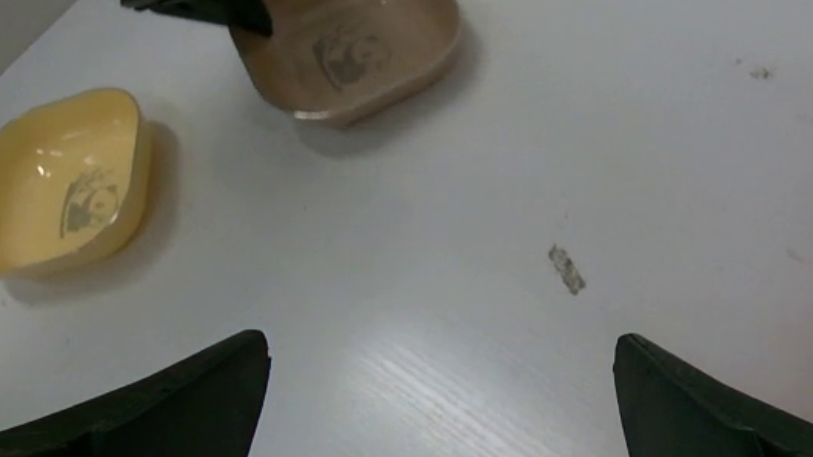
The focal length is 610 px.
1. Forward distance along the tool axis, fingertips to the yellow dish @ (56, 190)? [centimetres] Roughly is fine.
Estimated 26 cm.
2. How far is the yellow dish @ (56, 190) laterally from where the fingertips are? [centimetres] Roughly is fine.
It comes to 31 cm to the left.
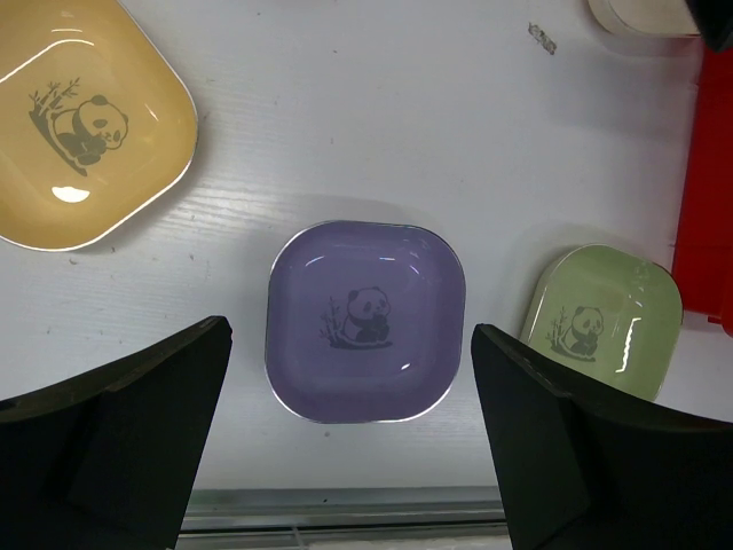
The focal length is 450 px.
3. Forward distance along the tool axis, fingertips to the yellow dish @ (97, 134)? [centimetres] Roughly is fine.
Estimated 18 cm.
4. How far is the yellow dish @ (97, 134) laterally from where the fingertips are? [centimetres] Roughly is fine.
It comes to 17 cm to the left.
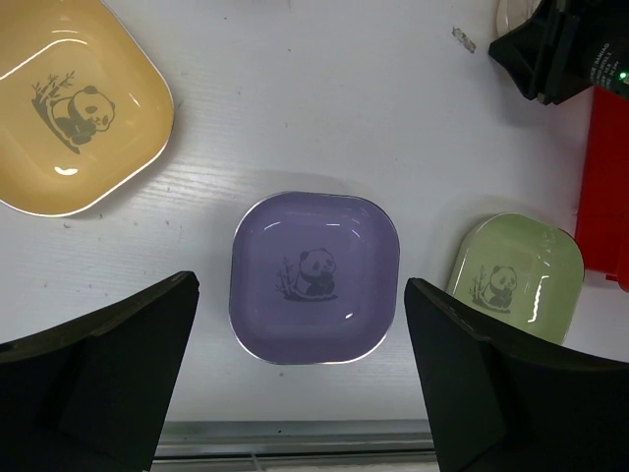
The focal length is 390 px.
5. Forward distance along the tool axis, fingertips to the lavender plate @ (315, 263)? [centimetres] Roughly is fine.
Estimated 12 cm.
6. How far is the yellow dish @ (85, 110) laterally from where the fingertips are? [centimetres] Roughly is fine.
It comes to 17 cm to the left.
